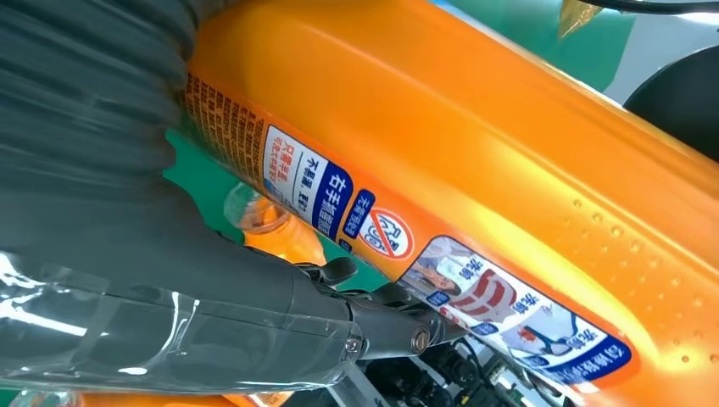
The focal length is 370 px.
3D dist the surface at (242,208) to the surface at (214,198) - 31 millimetres.
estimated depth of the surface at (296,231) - 315 millimetres.
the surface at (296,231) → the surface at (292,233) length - 4 millimetres.
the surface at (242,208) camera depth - 299 millimetres.
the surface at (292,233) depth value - 313 millimetres.
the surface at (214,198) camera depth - 311 millimetres.
